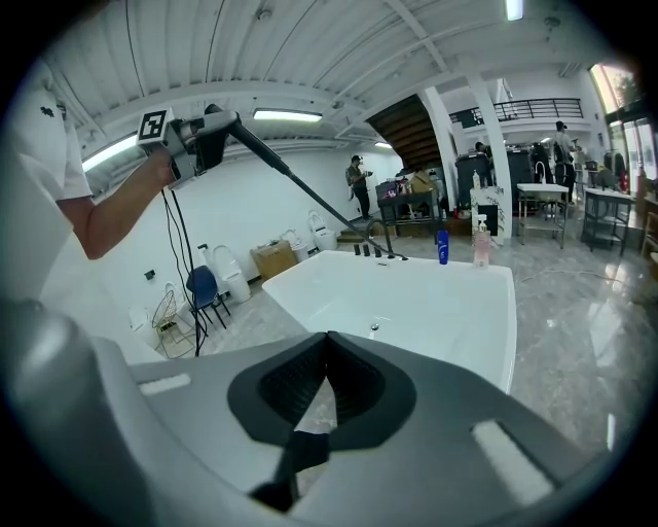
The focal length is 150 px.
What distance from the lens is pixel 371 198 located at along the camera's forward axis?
4752 millimetres

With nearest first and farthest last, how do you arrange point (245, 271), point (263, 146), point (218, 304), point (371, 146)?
1. point (263, 146)
2. point (218, 304)
3. point (245, 271)
4. point (371, 146)

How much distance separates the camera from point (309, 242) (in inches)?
149.43

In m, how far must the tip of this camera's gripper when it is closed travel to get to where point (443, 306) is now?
0.95

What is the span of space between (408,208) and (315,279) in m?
2.65

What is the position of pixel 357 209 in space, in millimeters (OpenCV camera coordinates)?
(872, -1490, 4651)

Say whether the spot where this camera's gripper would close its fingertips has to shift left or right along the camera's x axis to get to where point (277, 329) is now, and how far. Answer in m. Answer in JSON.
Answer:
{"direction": "left", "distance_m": 0.541}

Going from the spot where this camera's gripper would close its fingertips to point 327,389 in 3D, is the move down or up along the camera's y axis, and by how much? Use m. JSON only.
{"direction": "down", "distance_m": 0.825}

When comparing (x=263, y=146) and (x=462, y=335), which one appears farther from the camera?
(x=462, y=335)

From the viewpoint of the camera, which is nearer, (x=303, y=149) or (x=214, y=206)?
(x=214, y=206)

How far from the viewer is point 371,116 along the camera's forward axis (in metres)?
2.69

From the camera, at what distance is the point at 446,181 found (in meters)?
2.21

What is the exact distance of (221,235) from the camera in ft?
8.59

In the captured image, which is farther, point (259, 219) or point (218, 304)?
point (259, 219)

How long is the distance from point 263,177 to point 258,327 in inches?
115.08

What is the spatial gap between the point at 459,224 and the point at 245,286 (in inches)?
147.16

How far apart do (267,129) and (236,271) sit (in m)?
2.87

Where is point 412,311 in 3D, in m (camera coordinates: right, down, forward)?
(0.547, 0.352, 0.915)

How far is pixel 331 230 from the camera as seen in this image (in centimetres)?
413.6

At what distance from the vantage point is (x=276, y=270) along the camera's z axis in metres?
2.54

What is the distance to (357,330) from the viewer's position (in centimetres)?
110.3

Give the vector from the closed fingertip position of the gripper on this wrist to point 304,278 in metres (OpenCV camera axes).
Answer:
(-0.216, 0.139, 1.301)

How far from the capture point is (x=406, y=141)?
317.4 cm

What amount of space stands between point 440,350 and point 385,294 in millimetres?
511

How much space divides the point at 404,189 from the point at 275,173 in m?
2.73

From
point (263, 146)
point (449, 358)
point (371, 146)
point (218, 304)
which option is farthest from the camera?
point (371, 146)

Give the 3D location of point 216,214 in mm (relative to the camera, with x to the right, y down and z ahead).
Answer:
(-2137, -814, 2517)
